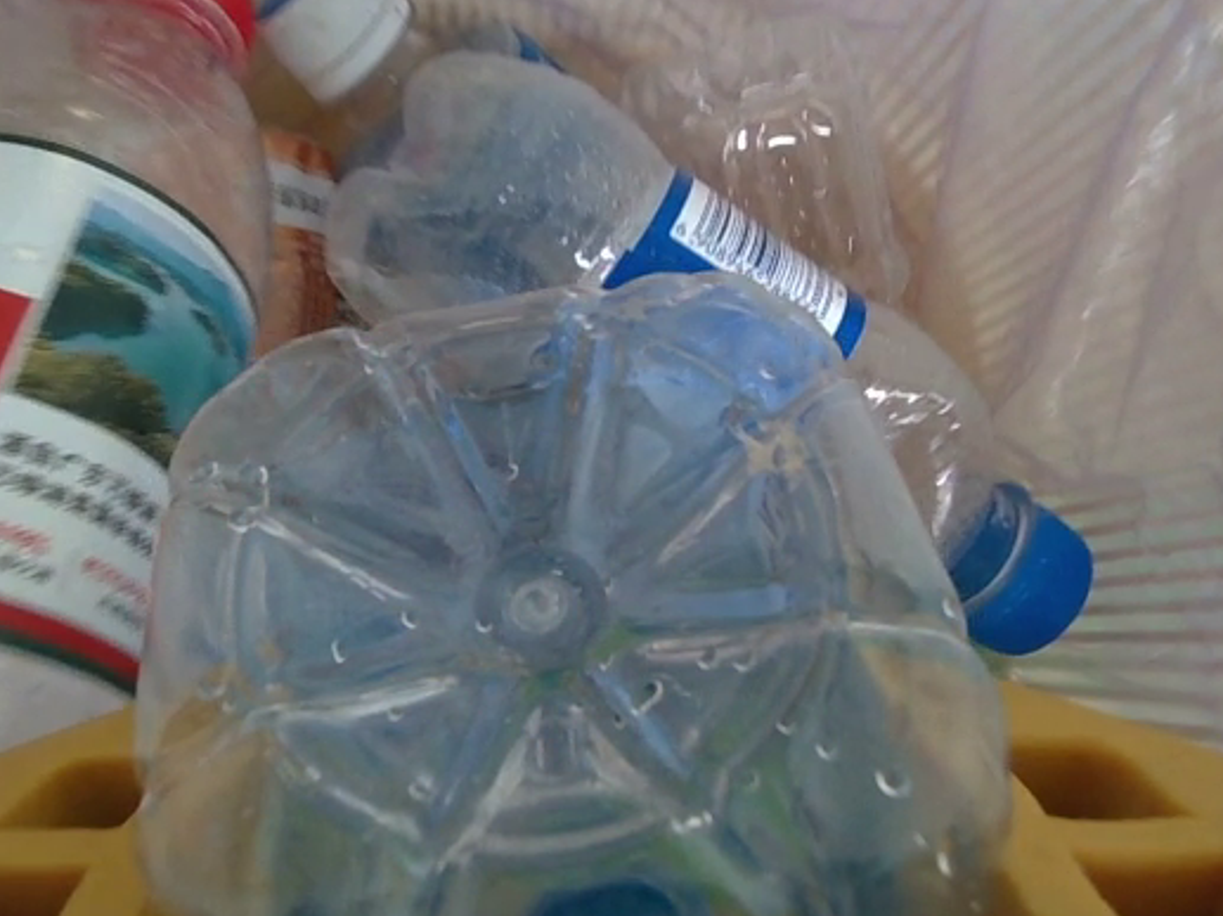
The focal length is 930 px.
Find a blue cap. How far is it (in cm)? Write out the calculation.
Location: (1016, 618)
Edge pixels: (968, 547), (1079, 610)
Apparent size = sqrt((1079 - 968)**2 + (610 - 547)**2) = 128 px
Real size ~ 2.4 cm
Depth = focal length * real size / apparent size = 930 * 2.4 / 128 = 17.4 cm
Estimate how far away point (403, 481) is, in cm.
7.3
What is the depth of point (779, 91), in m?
0.21
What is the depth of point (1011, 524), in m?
0.17
